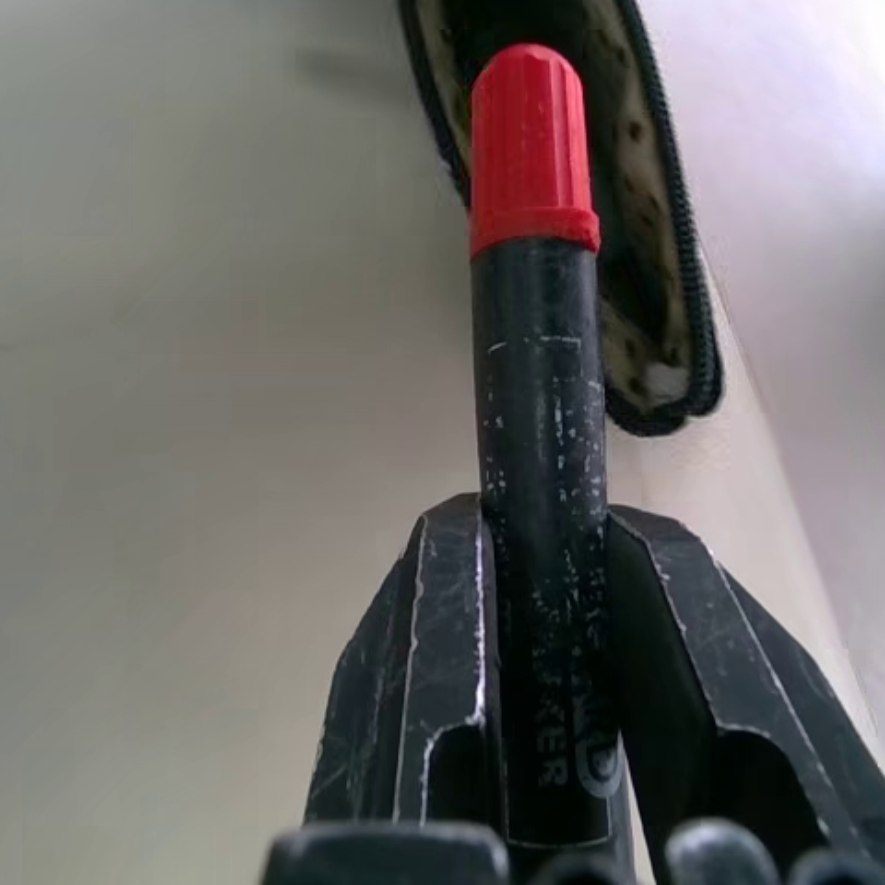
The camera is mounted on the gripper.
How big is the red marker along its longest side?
About 99mm.
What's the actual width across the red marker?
About 16mm.
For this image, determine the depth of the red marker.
About 89mm.
